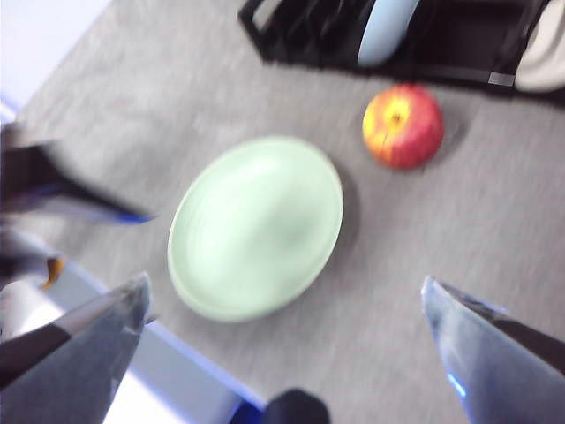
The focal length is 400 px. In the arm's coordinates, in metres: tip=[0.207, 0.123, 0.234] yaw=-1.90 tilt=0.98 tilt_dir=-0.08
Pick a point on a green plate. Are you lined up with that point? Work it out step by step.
Green plate: pixel (256, 225)
Where the gripper would land if lowered vertically: (385, 391)
Offset right in the picture ≈ -0.120 m
Offset up in the picture ≈ 0.171 m
Picture right, in the arm's axes = (cos(yaw), sin(yaw)) = (cos(-1.90), sin(-1.90)) = (-0.323, -0.946)
Picture up, in the arm's axes = (-sin(yaw), cos(yaw)) = (0.946, -0.323)
Move = offset right · picture right + offset up · picture up = -0.120 · (-0.323, -0.946) + 0.171 · (0.946, -0.323) = (0.201, 0.058) m
New position = tip + move = (0.207, 0.123) + (0.201, 0.058) = (0.408, 0.181) m
Distance to move = √(0.201² + 0.058²) = 0.209 m
Lined up (within 0.02 m)? 0.209 ≥ 0.02, so no
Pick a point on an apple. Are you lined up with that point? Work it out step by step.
Apple: pixel (403, 121)
Where the gripper would land if lowered vertically: (385, 391)
Offset right in the picture ≈ 0.049 m
Offset up in the picture ≈ 0.205 m
Picture right, in the arm's axes = (cos(yaw), sin(yaw)) = (cos(-1.90), sin(-1.90)) = (-0.323, -0.946)
Picture up, in the arm's axes = (-sin(yaw), cos(yaw)) = (0.946, -0.323)
Move = offset right · picture right + offset up · picture up = 0.049 · (-0.323, -0.946) + 0.205 · (0.946, -0.323) = (0.178, -0.113) m
New position = tip + move = (0.207, 0.123) + (0.178, -0.113) = (0.385, 0.010) m
Distance to move = √(0.178² + (-0.113)²) = 0.211 m
Lined up (within 0.02 m)? 0.211 ≥ 0.02, so no
